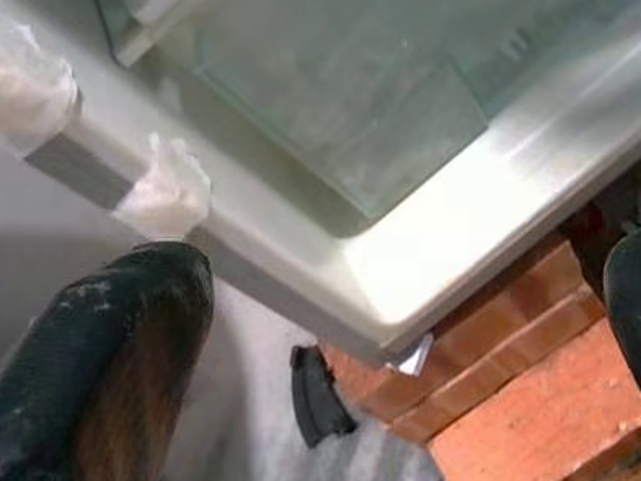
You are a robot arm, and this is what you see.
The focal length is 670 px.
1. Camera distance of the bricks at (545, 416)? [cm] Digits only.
59.9
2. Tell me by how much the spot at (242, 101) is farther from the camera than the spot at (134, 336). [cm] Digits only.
35.9
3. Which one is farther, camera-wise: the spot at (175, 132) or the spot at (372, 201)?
spot at (372, 201)
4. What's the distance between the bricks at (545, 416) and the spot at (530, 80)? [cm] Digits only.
30.4
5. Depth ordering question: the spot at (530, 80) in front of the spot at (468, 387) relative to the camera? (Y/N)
Y
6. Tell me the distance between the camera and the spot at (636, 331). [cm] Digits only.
8.5
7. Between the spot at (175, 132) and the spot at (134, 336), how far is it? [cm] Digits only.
33.0
